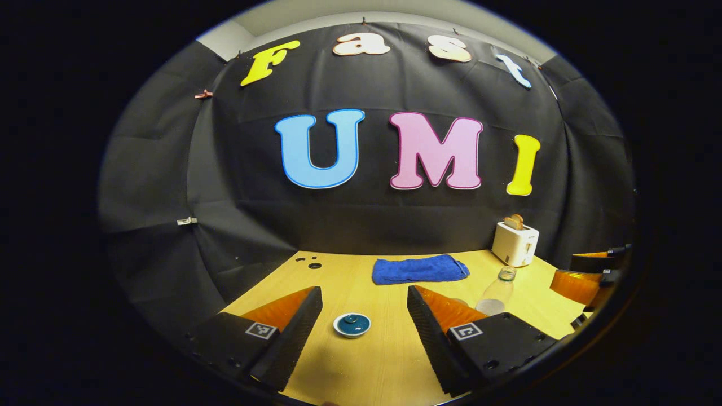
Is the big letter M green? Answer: No, the big letter M is pink.
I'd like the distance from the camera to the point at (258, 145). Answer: 60.6cm
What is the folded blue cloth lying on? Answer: the wooden table
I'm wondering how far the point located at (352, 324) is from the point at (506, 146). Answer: 84.0cm
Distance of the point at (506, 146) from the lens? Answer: 51.0cm
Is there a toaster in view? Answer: Yes, there is a white toaster at the back right of the table.
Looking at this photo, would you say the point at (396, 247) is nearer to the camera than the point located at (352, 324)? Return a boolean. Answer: false
